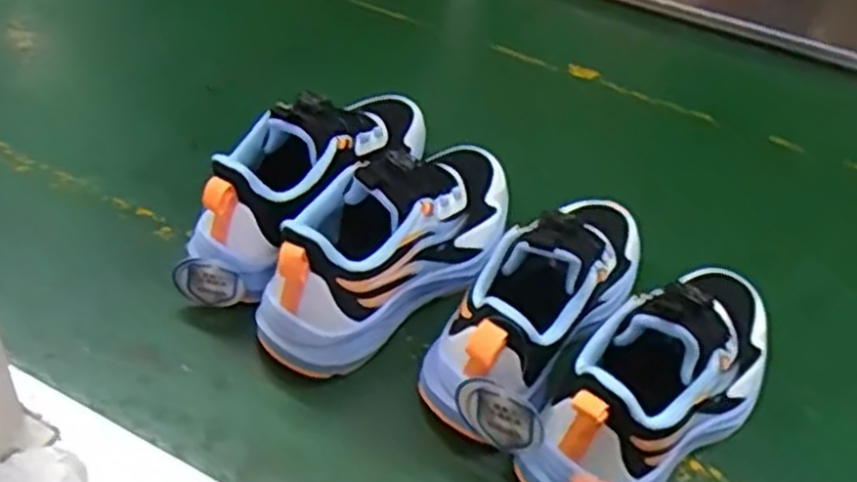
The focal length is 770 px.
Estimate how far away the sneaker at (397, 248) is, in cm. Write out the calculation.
Edge pixels: (259, 343), (498, 162)
True size across the line of sight ≈ 22.2 cm
Apparent size = √((498 − 259)² + (343 − 162)²) = 300 px
Depth = focal length × true size / apparent size = 770 × 22.2 / 300 = 57.0 cm
